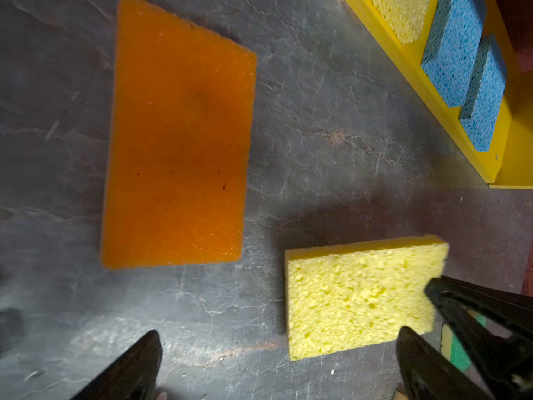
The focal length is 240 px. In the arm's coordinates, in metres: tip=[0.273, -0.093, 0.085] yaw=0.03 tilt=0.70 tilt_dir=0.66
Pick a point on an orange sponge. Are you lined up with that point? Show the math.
Orange sponge: at (178, 143)
Spot straight below the gripper: (216, 279)
Error right in the picture ~ -0.025 m
Error up in the picture ~ 0.078 m
Picture right, in the arm's axes = (cos(yaw), sin(yaw)) = (cos(0.03), sin(0.03)) = (1.000, 0.030)
Picture up, in the arm's axes = (-sin(yaw), cos(yaw)) = (-0.030, 1.000)
Move = error right * picture right + error up * picture up = -0.025 * (1.000, 0.030) + 0.078 * (-0.030, 1.000) = (-0.027, 0.077) m
New position = tip + move = (0.273, -0.093) + (-0.027, 0.077) = (0.246, -0.016) m
Length of the move = sqrt((-0.027)**2 + 0.077**2) = 0.082 m
Lined up (within 0.02 m)? 0.082 >= 0.02, so no
